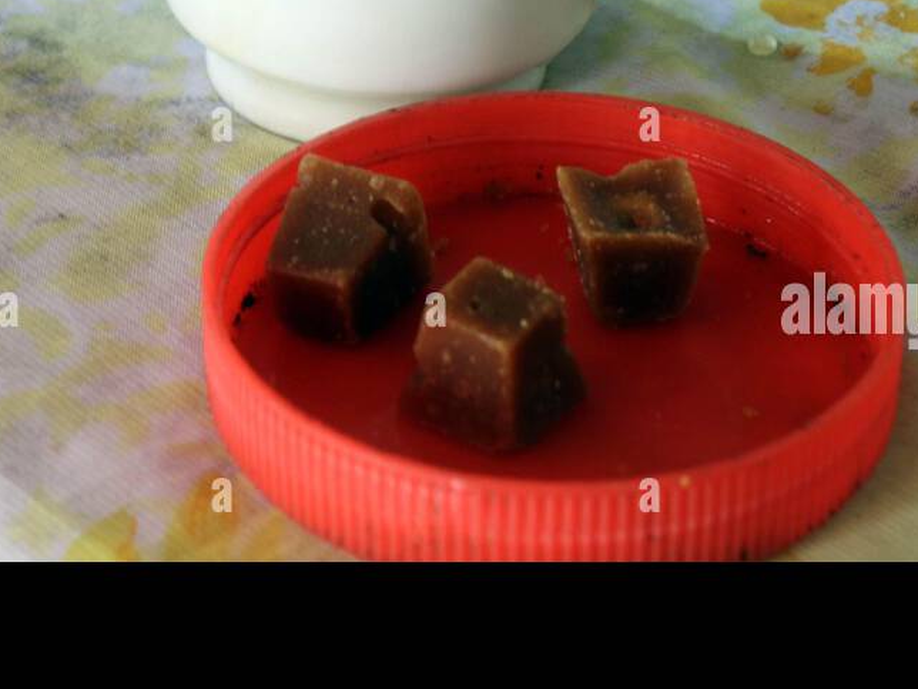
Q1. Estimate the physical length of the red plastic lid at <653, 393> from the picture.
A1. around 92 millimetres

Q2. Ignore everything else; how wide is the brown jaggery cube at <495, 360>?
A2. around 22 millimetres

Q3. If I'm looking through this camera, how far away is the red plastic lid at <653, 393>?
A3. around 389 millimetres

